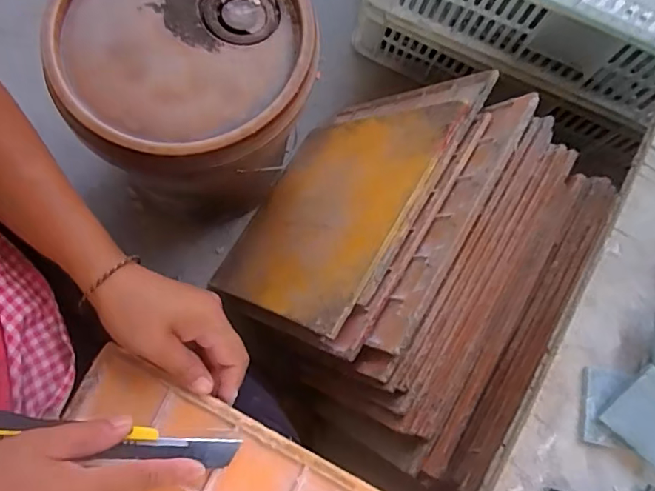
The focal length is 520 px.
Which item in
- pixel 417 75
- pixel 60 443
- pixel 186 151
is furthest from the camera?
pixel 417 75

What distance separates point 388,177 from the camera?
0.651 meters

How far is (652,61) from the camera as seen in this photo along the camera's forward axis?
70.6 cm

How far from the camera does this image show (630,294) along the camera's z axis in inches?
15.21

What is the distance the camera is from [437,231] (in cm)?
56.8

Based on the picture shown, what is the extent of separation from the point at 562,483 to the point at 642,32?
1.745ft

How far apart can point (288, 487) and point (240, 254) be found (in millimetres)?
473

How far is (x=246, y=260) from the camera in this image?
75.0cm

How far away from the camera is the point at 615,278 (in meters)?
0.391

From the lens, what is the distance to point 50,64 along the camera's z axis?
483 millimetres

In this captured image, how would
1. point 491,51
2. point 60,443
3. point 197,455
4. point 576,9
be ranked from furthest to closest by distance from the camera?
1. point 491,51
2. point 576,9
3. point 197,455
4. point 60,443

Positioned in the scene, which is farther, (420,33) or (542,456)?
(420,33)

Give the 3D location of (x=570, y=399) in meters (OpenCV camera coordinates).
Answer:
(0.157, 0.101, 0.362)

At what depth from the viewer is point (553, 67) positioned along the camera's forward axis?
76.0 centimetres

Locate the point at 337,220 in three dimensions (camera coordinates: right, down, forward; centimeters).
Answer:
(1.0, -3.3, 68.2)

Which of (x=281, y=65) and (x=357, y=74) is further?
(x=357, y=74)

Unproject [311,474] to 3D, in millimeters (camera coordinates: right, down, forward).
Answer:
(-12, 149, 336)

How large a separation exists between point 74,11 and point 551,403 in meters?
0.576

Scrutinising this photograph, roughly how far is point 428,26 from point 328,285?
0.428 m

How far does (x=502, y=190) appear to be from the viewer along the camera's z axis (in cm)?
55.5

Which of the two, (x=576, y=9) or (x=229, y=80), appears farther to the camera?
(x=576, y=9)

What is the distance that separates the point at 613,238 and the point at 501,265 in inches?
5.70

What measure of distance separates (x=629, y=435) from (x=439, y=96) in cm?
44.9
